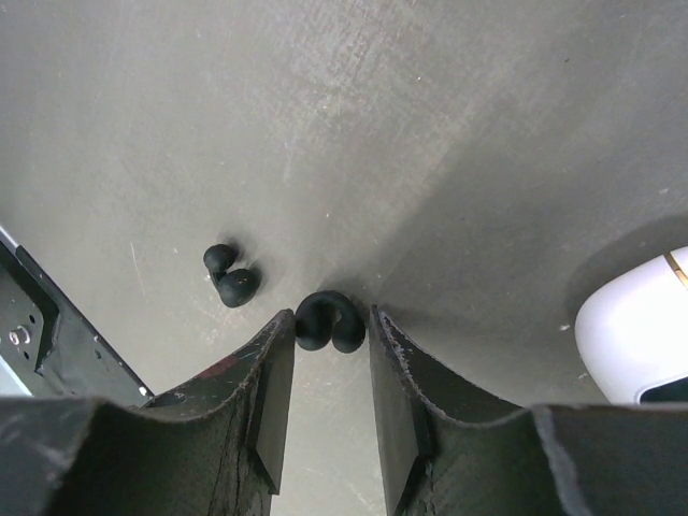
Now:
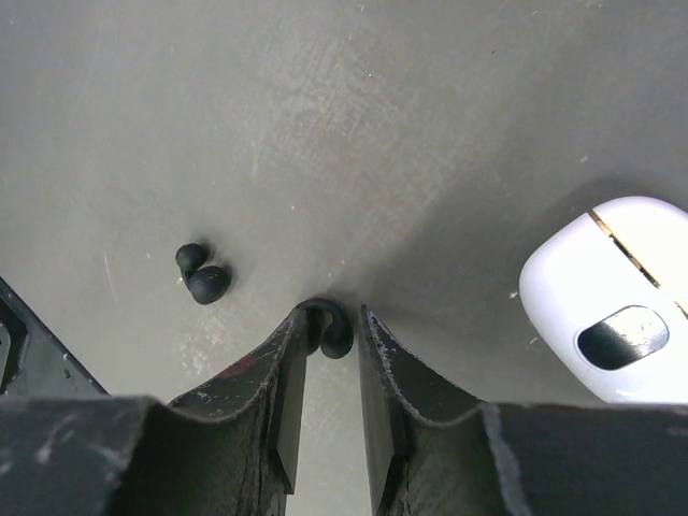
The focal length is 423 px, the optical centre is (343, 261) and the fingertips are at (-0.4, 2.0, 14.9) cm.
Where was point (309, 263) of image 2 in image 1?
[343, 274]
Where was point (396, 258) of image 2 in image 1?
[437, 278]
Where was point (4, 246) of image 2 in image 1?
[33, 228]
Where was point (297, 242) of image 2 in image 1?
[331, 251]
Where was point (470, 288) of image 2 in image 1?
[516, 316]
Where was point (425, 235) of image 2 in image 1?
[471, 257]
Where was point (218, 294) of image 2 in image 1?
[247, 297]
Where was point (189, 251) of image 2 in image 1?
[218, 253]
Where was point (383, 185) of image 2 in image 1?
[427, 200]
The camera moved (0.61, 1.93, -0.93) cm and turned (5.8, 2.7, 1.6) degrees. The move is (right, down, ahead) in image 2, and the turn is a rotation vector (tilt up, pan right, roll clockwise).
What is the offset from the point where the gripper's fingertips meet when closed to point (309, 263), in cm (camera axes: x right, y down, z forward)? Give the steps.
Same point in image 1: (343, 274)
Lens distortion: small
With the camera's turn undone = (343, 274) rotated by (-5.8, -2.7, -1.6) degrees = (324, 317)
Shift in y = 317 - 263 = 54 px
Pixels from centre = 317 - 261 = 56 px
Depth = (focal length × move down - pixels from centre × move ahead) / shift = (423 × 1.93 - 56 × (-0.93)) / 54 = (816.39 - (-52.08)) / 54 = 868.47 / 54 = 16.1 cm
Right of the camera = (x - centre x) × depth / focal length = (309 - 343) × 16.1 / 423 = -1.3 cm
Down from the camera = (y - centre y) × depth / focal length = (263 - 261) × 16.1 / 423 = 0.1 cm
From the fingertips = (right, down, depth) - fingertips = (-1.3, 0.1, 16.1) - (-0.4, 2.0, 14.9) = (-0.9, -1.9, 1.2) cm
If I closed now, would that point be between the fingertips? no
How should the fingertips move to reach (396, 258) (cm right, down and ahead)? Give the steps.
Same point in image 1: (437, 278)
Lens distortion: small
With the camera's turn undone = (437, 278) rotated by (-5.8, -2.7, -1.6) degrees = (418, 318)
Shift in y = 318 - 258 = 60 px
Pixels from centre = 318 - 261 = 57 px
Depth = (focal length × move down - pixels from centre × move ahead) / shift = (423 × 1.93 - 57 × (-0.93)) / 60 = (816.39 - (-53.01)) / 60 = 869.4 / 60 = 14.5 cm
Right of the camera = (x - centre x) × depth / focal length = (396 - 343) × 14.5 / 423 = 1.8 cm
Down from the camera = (y - centre y) × depth / focal length = (258 - 261) × 14.5 / 423 = -0.1 cm
From the fingertips = (right, down, depth) - fingertips = (1.8, -0.1, 14.5) - (-0.4, 2.0, 14.9) = (2.2, -2.1, -0.4) cm
If I closed now, would that point be between the fingertips? maybe
